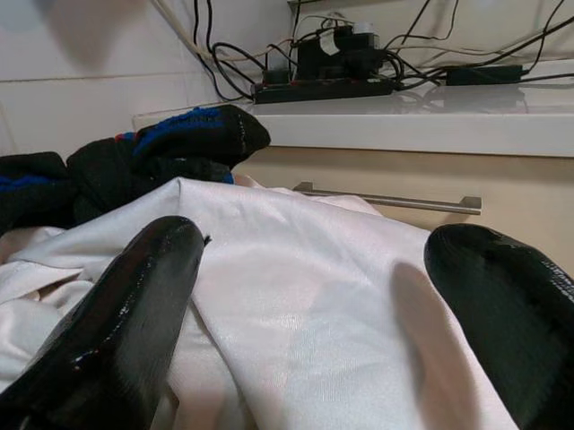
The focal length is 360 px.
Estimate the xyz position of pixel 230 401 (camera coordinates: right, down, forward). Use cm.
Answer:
(-1.3, 4.8, 9.0)

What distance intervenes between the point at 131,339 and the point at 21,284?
117 millimetres

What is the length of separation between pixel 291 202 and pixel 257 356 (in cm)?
5.8

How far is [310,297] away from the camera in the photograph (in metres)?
0.113

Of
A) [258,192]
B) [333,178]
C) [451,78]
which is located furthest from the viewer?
[451,78]

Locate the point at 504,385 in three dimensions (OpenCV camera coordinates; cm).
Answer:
(4.6, 3.7, 7.4)

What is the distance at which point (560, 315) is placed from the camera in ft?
0.198

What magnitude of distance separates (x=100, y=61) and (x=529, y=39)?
74.8 cm

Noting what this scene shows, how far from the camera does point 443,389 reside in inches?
3.58

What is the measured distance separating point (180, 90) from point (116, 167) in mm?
451

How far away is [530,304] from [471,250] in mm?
19

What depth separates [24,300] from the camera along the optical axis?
131 millimetres

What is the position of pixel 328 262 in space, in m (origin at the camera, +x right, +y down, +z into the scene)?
(0.015, 0.018, 0.124)

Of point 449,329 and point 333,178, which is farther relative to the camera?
point 333,178

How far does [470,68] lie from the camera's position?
2.337 feet

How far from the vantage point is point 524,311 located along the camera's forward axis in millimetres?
67

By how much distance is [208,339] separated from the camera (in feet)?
0.331

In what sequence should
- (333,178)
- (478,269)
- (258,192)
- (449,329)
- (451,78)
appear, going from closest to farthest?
(478,269) < (449,329) < (258,192) < (333,178) < (451,78)

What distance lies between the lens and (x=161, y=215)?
0.486 feet

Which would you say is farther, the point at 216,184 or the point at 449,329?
the point at 216,184

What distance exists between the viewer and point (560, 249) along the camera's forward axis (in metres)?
0.349

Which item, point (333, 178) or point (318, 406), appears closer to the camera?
point (318, 406)

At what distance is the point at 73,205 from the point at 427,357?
0.529ft
